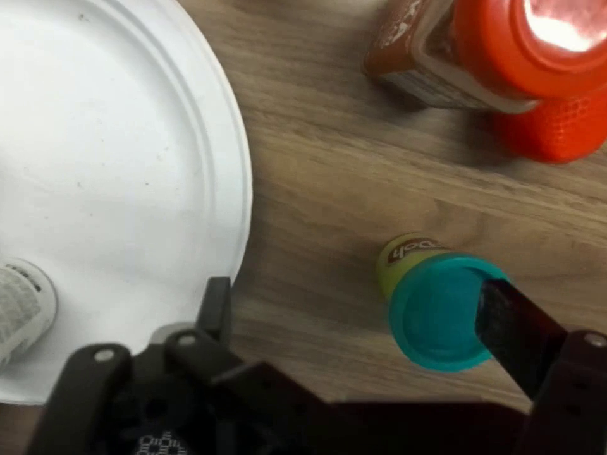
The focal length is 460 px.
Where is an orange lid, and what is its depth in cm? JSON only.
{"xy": [540, 48], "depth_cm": 10.6}
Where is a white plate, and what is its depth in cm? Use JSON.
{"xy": [91, 157], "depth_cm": 21.7}
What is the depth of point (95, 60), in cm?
20.4
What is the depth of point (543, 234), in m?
0.236
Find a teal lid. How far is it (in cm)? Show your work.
Location: (436, 292)
Opposite edges: (431, 369), (456, 252)
Apparent size = sqrt((456 - 431)**2 + (369 - 252)**2) = 120 px
True size ~ 4.8 cm
Distance from the camera = focal length * true size / apparent size = 460 * 4.8 / 120 = 18.4 cm
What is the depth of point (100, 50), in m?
0.203
